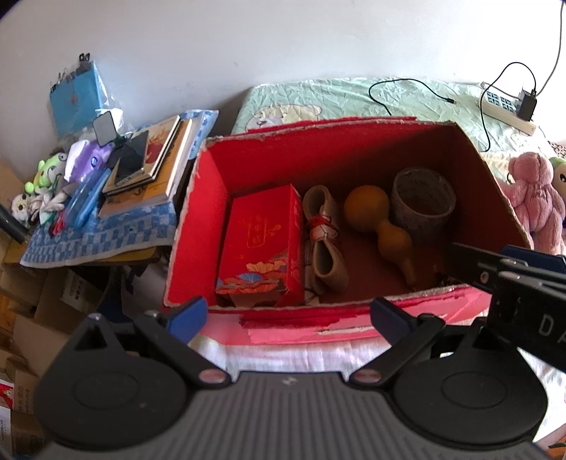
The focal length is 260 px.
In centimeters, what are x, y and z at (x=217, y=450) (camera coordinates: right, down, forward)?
(-1.4, 4.0, 3.5)

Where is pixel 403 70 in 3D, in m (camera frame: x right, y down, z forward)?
(0.282, -0.412, 0.526)

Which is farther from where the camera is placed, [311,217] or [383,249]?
[311,217]

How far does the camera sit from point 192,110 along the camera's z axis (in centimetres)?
57.2

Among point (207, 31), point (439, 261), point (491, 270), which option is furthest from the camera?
point (207, 31)

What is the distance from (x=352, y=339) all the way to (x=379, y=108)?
17.50 inches

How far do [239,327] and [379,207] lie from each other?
0.19 metres

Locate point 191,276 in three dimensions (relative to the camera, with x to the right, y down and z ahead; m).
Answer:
(-0.084, 0.036, 0.208)

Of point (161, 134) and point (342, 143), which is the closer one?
point (342, 143)

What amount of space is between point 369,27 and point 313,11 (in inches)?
5.26

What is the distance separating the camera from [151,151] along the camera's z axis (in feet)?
1.51

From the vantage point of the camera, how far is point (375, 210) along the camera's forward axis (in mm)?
278

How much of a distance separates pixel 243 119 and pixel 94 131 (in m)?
0.41

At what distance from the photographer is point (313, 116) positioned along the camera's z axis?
18.66 inches

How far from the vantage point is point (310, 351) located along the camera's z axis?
24.8 cm

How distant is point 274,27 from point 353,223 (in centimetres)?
49.8

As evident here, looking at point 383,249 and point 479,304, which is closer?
point 479,304

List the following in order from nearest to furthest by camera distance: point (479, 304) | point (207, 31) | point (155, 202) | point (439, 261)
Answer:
point (479, 304), point (439, 261), point (155, 202), point (207, 31)

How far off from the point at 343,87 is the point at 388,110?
0.14 metres

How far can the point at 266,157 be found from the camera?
0.28m

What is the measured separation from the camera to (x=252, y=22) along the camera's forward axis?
44.8 centimetres

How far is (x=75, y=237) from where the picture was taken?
41.0cm

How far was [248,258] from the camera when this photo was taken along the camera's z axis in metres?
0.26
